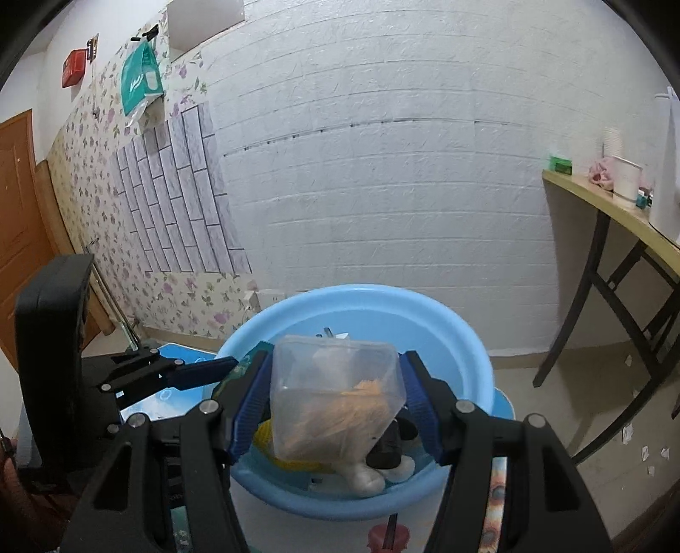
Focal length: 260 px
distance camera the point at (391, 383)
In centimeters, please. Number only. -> 10.8
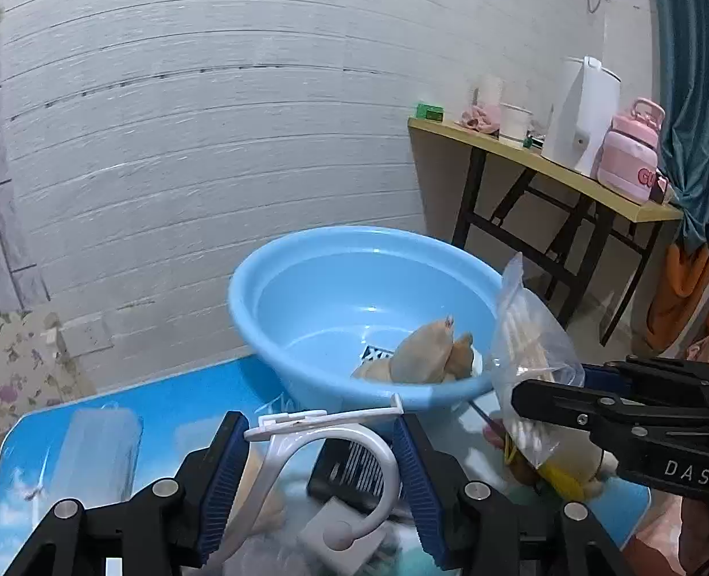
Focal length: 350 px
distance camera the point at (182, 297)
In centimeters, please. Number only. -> 73.3
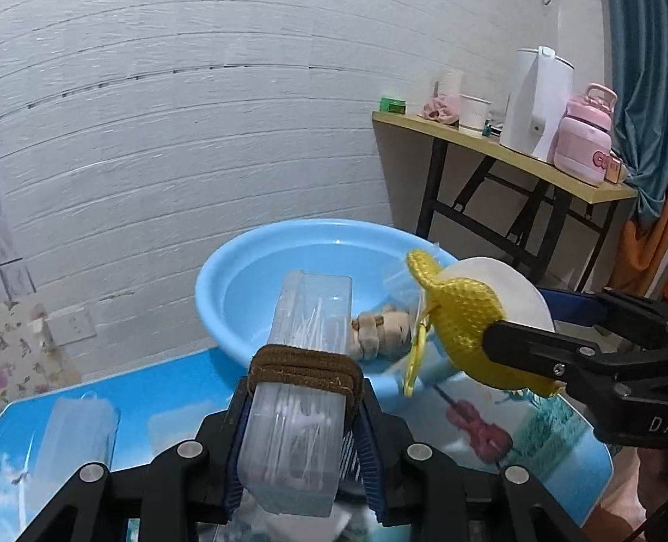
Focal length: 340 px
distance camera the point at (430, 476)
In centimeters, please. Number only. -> 6.4
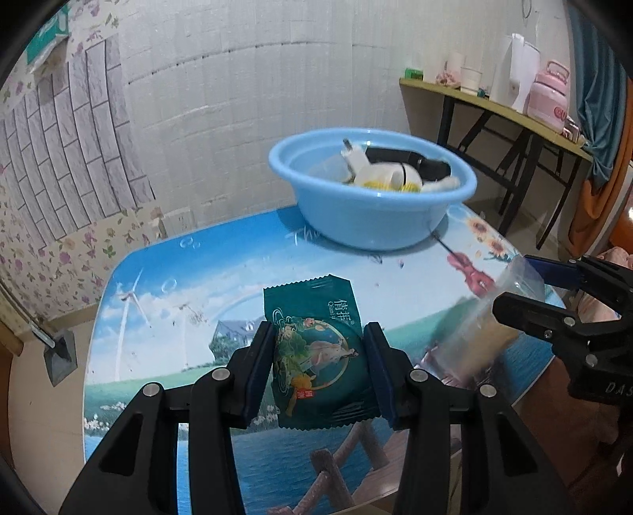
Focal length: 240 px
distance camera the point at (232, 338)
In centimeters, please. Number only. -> 19.9
